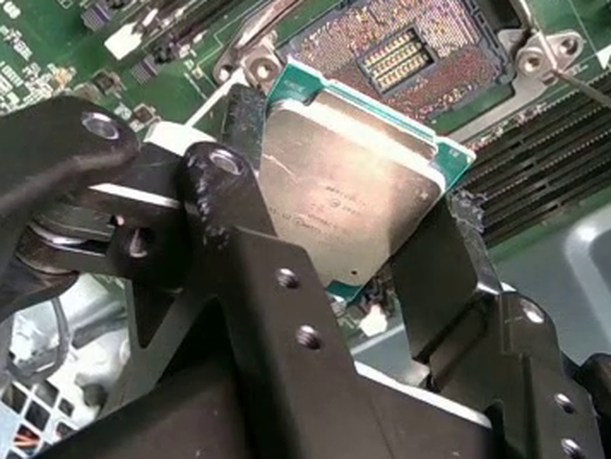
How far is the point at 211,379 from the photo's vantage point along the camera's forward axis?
7.8cm

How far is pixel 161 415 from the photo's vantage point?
0.232 ft

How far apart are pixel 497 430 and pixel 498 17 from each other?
14.9 centimetres

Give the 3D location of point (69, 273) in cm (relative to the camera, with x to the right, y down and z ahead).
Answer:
(-3.8, 0.7, 11.0)

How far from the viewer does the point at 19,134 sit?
9.4cm

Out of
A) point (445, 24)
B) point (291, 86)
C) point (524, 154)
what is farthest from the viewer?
point (524, 154)

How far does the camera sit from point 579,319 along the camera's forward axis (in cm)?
22.1

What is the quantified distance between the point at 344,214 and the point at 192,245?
0.055 m

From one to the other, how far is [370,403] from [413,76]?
0.160 m

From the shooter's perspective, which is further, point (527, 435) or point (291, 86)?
point (291, 86)

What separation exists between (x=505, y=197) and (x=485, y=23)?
6.6 centimetres

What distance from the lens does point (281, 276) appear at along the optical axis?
90 millimetres

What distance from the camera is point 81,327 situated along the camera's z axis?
303mm

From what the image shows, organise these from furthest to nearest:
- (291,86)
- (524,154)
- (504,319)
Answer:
(524,154) → (291,86) → (504,319)

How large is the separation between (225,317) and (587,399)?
57mm

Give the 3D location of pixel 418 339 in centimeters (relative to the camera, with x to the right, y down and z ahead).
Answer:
(2.2, 2.2, 13.5)

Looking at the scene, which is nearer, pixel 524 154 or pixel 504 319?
pixel 504 319

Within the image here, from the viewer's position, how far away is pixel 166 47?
20.4cm

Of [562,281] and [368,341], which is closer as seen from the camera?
[562,281]

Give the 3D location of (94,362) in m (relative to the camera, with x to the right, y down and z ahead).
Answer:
(-0.099, 0.062, 0.317)

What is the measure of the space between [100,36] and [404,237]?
123 mm

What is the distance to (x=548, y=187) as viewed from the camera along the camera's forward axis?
242mm

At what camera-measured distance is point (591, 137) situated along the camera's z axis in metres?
0.231
